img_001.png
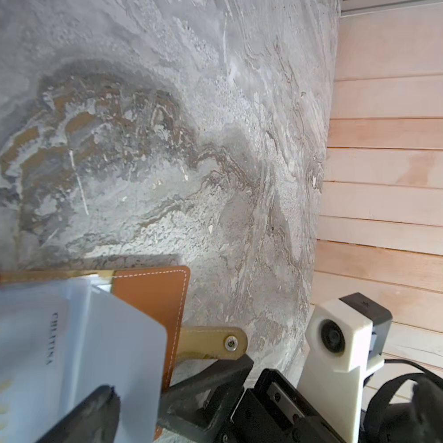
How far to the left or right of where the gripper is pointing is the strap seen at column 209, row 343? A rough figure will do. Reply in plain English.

Looks like 34 mm left.

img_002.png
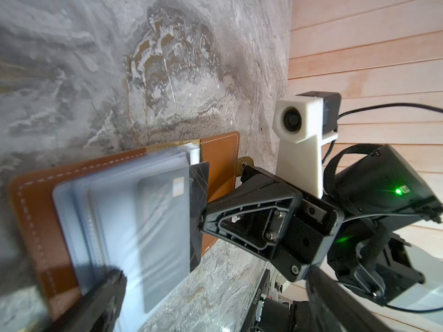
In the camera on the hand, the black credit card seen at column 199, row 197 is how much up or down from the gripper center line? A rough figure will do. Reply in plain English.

About 9 mm up.

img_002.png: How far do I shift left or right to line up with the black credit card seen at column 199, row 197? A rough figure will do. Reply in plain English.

About 9 mm left.

